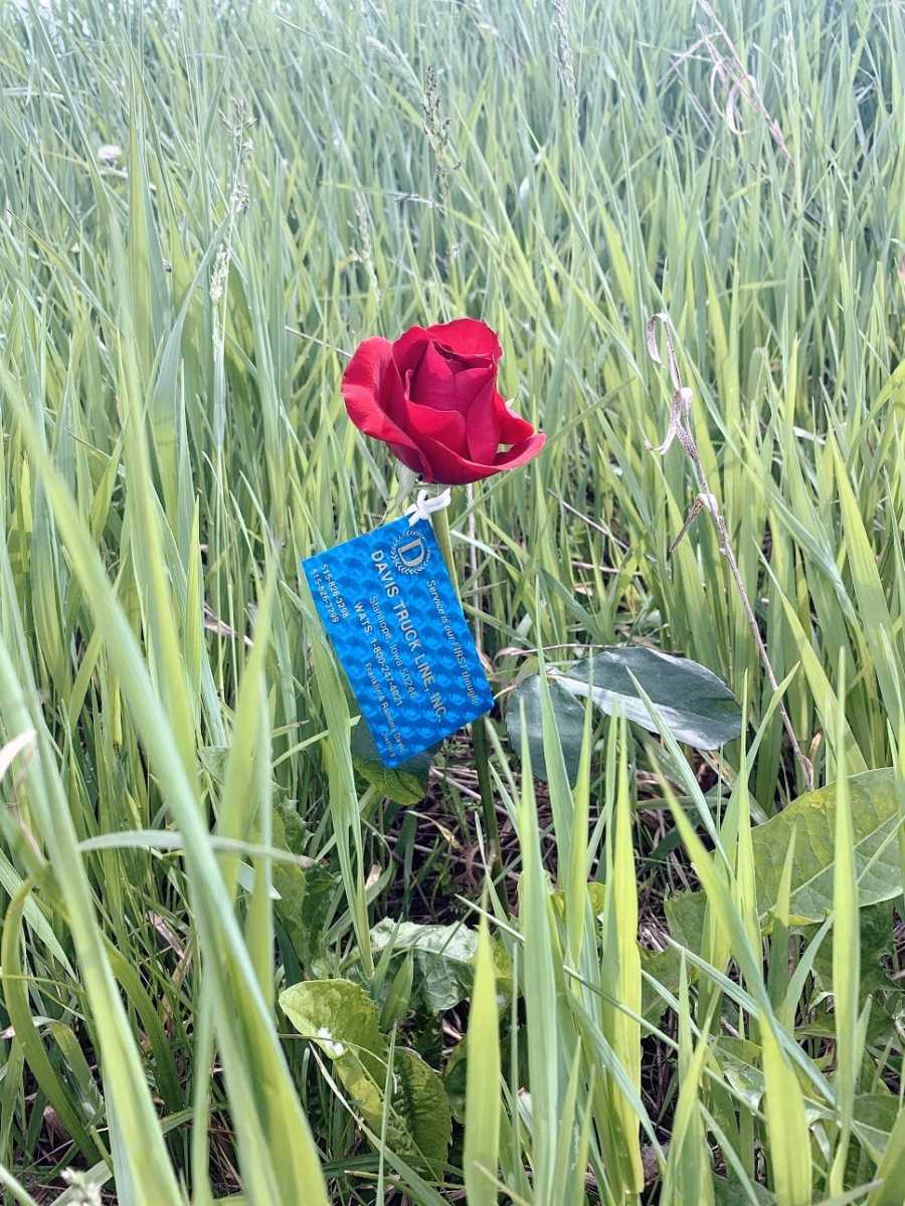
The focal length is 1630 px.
A string stretched from the green leaf at pixel 616,688 to point 424,987 would measure 151 millimeters.
The picture puts the blue plastic tag at pixel 400,637 at a depth of 645 millimeters.
The distance from the camera to point 424,987 is 606 millimeters.
Along the camera's viewing axis, the red rose at pixel 439,403 is 619 millimeters out.
Measured point to point, the rose stem at pixel 478,723 and the red petal at pixel 378,397 are 137 millimeters apart.
